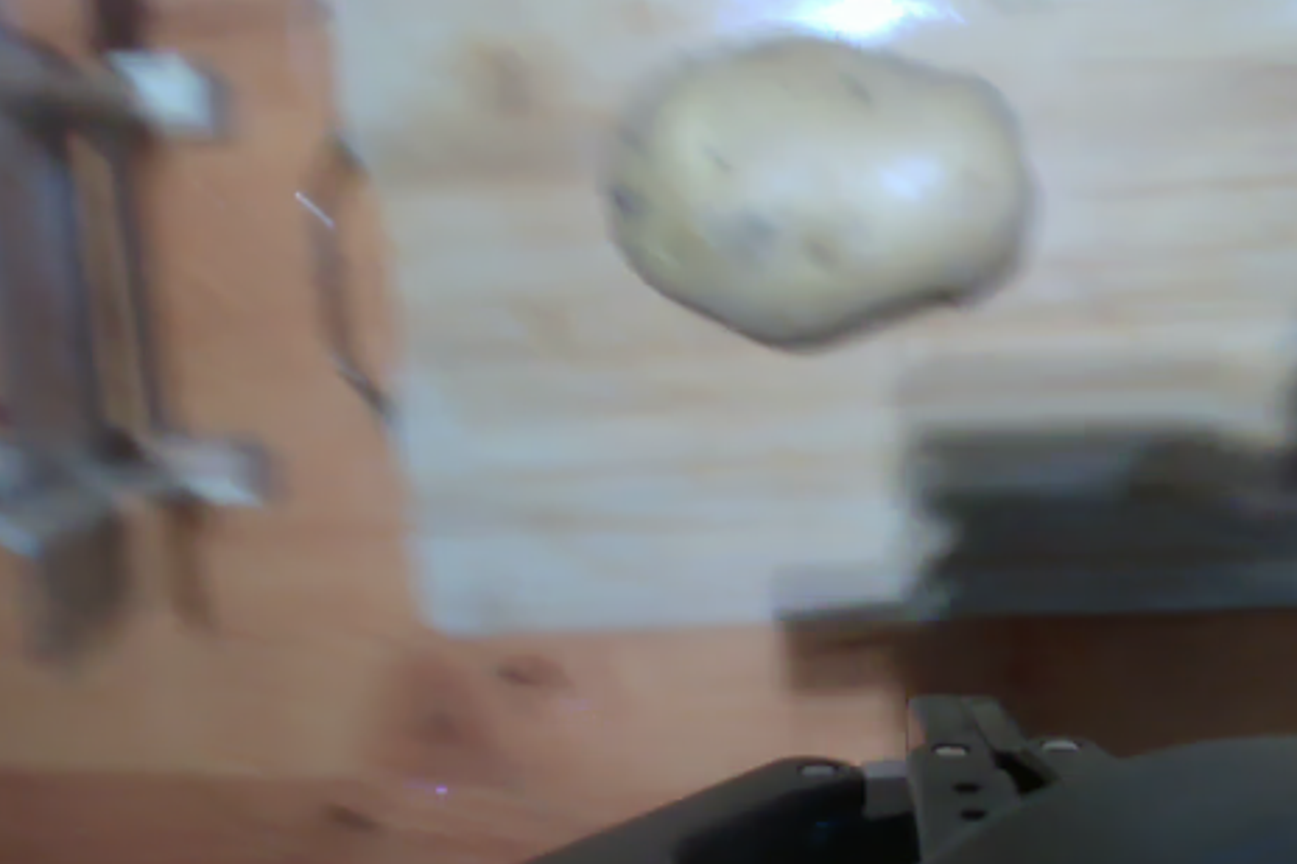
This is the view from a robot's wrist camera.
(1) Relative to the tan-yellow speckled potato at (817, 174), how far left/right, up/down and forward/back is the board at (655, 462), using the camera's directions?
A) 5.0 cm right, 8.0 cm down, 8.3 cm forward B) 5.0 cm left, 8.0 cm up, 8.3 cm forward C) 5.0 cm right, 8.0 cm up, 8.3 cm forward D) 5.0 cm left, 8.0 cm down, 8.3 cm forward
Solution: D
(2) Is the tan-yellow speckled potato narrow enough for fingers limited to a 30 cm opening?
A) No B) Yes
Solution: B
